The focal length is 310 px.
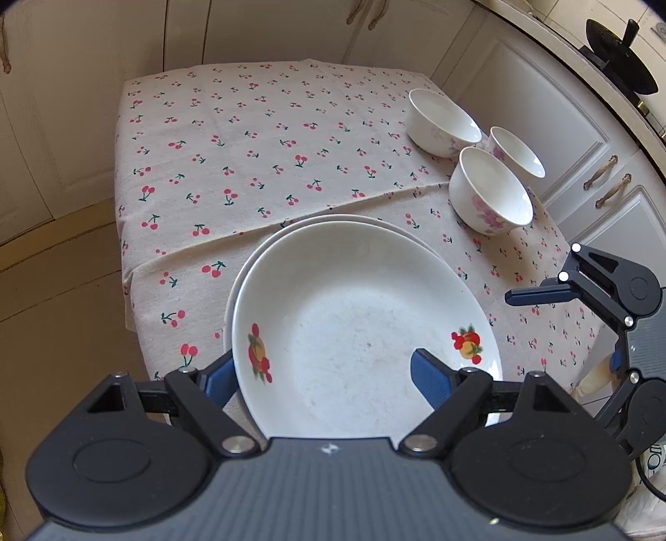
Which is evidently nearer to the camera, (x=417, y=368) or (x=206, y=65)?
(x=417, y=368)

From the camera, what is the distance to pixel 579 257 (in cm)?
17.9

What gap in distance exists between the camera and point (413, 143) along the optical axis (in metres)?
0.368

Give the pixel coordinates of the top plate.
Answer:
(354,329)

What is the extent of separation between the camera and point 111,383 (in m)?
0.077

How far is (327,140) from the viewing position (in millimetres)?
314

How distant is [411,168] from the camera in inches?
13.24

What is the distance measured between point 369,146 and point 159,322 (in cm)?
28.1

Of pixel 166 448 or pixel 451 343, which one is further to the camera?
pixel 451 343

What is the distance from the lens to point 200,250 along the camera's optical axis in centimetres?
21.3

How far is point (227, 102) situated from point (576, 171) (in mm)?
828

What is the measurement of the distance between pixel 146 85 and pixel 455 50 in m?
0.914

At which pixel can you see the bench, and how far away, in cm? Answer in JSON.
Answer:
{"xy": [232, 167], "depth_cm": 25.8}

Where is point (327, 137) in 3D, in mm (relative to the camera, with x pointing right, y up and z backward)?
(-4, 154, -316)

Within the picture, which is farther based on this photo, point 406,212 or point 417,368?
point 406,212

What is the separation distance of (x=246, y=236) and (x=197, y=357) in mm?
97

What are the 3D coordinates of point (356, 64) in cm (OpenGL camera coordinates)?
(6.8, 58.2, -69.7)

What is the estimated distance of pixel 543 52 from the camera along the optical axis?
20.01 inches

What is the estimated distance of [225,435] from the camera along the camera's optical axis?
0.064 metres
